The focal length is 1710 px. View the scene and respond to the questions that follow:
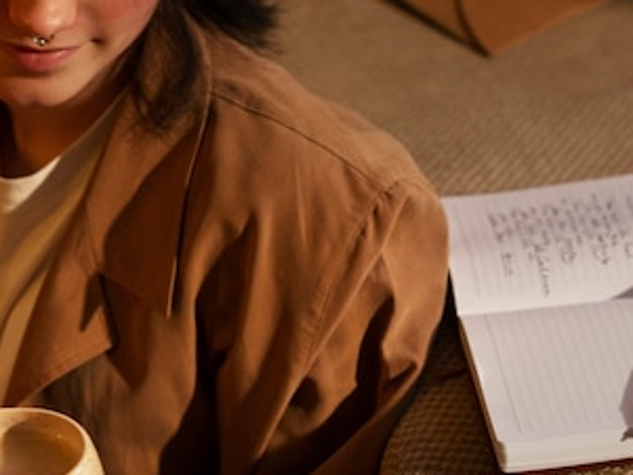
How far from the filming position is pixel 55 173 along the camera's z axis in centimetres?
116

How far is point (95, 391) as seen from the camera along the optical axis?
1.14m

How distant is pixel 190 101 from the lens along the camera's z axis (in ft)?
3.62

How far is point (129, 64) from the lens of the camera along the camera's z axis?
1.11 m

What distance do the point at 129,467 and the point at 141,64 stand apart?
0.27 m

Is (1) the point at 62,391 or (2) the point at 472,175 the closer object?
(1) the point at 62,391

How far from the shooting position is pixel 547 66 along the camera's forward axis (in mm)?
1553

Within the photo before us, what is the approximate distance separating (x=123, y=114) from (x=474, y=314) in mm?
294

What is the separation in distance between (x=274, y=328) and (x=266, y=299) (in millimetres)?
22

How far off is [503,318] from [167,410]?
0.82 ft

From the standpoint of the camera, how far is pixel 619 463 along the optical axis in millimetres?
1119

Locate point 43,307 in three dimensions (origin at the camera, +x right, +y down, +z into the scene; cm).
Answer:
(-18, 5, 112)

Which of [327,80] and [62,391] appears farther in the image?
[327,80]

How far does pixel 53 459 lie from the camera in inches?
34.4

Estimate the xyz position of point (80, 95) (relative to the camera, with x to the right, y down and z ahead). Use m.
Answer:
(-0.16, -0.09, 1.12)

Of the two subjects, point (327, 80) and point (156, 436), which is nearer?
point (156, 436)

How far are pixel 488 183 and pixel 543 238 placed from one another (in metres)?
0.13

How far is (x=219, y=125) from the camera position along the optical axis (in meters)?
1.10

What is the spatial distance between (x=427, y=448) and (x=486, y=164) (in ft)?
1.12

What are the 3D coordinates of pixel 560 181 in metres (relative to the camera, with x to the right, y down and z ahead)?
(0.20, -0.05, 1.39)

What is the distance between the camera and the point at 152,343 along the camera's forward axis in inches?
44.1
